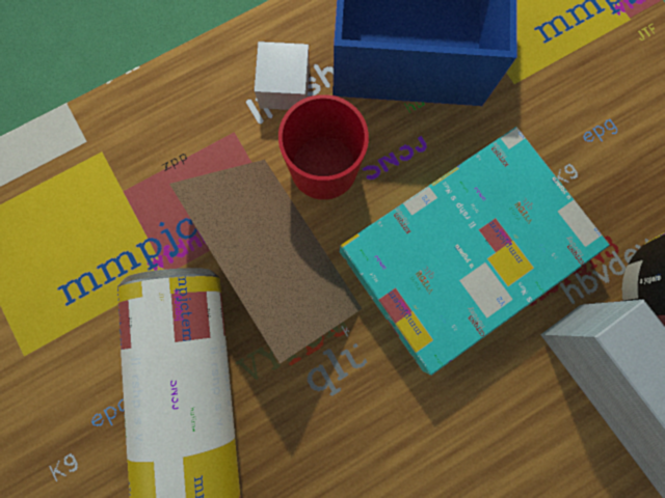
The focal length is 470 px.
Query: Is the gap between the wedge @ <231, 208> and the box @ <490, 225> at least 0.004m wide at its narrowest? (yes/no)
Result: yes
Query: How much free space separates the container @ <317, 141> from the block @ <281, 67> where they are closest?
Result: about 0.018m
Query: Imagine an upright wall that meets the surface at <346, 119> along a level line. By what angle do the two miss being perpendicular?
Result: about 87°
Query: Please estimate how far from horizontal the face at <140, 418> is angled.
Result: about 25°
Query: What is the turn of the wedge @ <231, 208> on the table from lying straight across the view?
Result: about 57°
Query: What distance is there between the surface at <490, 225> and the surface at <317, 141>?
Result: about 0.117m
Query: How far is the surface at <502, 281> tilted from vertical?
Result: about 90°
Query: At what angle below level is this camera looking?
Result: about 81°
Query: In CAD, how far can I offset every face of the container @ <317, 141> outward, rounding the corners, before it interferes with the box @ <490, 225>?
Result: about 0.027m
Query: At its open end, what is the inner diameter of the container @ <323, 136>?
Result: about 0.044m
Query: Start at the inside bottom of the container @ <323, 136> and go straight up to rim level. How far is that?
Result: about 0.046m
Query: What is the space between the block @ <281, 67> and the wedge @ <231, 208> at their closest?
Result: about 0.034m
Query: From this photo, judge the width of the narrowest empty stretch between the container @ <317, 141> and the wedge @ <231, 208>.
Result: about 0.008m
